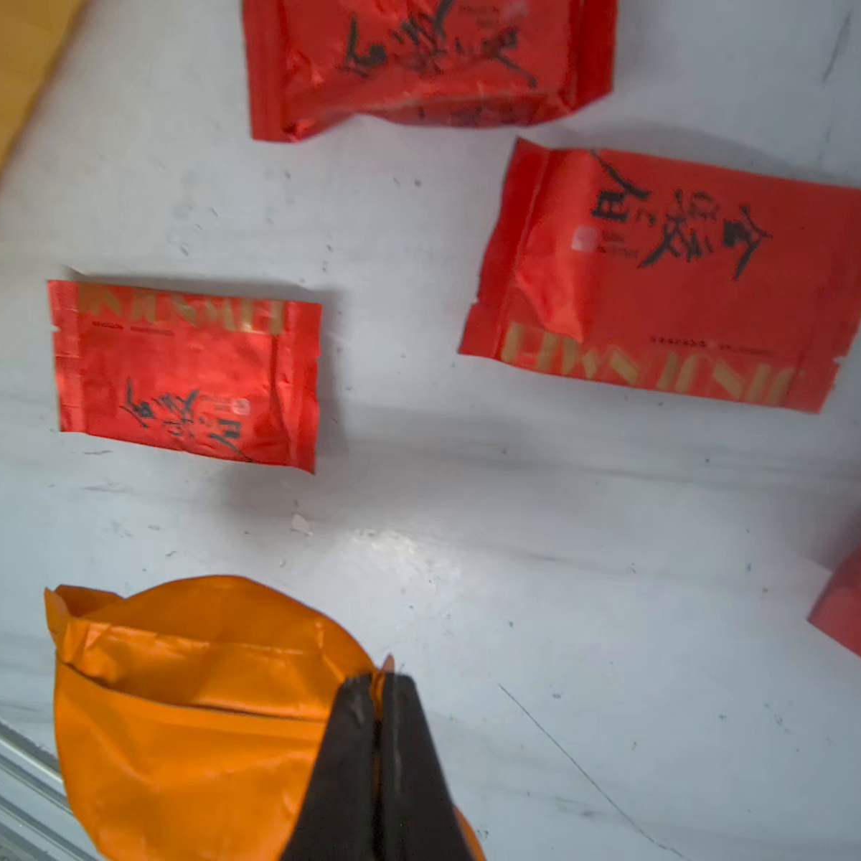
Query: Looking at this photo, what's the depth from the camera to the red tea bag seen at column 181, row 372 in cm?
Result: 17.1 centimeters
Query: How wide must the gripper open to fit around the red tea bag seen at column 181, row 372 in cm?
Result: 5.3 centimeters
